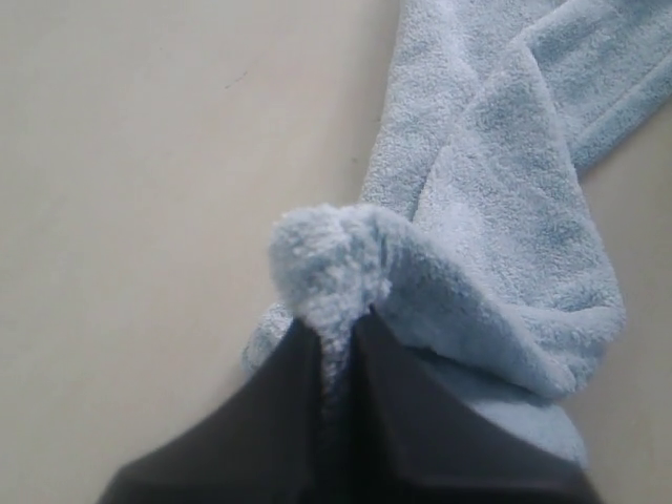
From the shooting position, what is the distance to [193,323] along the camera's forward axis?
324mm

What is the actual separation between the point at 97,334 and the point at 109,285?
1.27 inches

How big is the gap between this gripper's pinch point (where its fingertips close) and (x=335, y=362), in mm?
13

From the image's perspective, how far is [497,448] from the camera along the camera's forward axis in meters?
0.061

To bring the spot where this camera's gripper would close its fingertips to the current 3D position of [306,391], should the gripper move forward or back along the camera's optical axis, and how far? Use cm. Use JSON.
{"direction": "back", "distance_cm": 4.1}

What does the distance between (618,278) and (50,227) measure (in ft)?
1.226

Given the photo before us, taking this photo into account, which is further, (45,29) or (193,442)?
(45,29)

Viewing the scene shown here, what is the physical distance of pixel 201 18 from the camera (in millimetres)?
438

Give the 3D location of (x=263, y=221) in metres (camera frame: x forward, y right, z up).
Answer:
(0.353, -0.049, 0.005)

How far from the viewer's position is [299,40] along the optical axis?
422 mm

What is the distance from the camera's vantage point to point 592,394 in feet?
0.971

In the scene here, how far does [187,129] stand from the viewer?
1.280ft

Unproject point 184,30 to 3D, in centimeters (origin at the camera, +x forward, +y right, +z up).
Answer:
(43.3, -12.4, 16.4)

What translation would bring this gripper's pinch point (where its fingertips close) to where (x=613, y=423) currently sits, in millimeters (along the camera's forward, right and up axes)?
(169, 153, -76)

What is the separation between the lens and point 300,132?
38.4cm

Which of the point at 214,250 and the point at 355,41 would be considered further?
the point at 355,41

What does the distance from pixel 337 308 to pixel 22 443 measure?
0.278 meters

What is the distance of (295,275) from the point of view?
12.3cm

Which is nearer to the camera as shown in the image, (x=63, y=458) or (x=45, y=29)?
(x=63, y=458)

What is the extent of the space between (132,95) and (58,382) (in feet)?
0.715

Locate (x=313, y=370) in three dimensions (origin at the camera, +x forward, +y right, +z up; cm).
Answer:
(8.7, -0.3, -2.4)

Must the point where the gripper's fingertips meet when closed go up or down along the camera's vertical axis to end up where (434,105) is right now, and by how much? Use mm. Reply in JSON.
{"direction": "up", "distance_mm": 112}

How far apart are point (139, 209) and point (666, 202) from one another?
355mm

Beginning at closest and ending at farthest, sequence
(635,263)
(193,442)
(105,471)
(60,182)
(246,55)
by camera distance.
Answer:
(193,442)
(105,471)
(635,263)
(60,182)
(246,55)

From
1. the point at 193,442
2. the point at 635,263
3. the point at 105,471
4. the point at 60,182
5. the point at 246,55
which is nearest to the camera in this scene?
the point at 193,442

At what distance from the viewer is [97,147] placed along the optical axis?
38.5cm

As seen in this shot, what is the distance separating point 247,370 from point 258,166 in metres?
0.145
